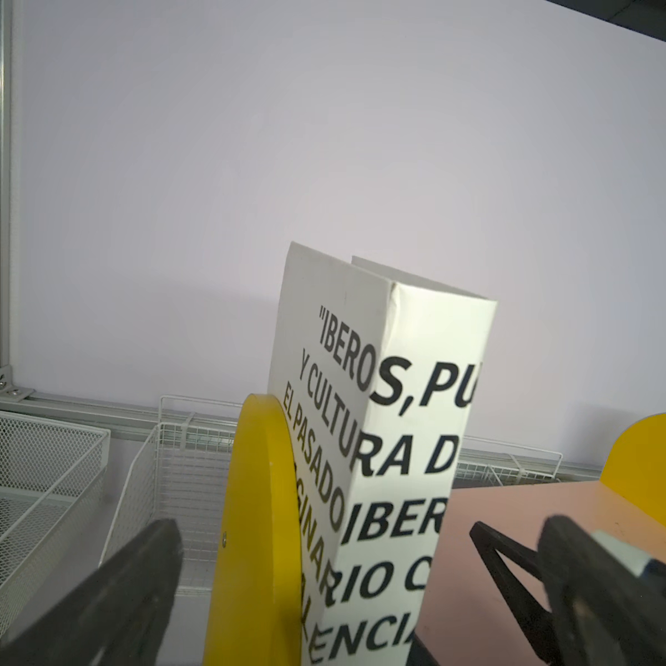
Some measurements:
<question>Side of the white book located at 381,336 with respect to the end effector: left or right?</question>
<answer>right</answer>
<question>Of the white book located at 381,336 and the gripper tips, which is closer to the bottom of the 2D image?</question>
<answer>the gripper tips</answer>
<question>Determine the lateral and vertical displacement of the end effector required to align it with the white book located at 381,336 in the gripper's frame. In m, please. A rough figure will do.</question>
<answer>right: 0.01; up: 0.03</answer>
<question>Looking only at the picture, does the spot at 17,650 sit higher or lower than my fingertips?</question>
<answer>lower</answer>
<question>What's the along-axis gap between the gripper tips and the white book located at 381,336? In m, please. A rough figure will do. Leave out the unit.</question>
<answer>0.04</answer>
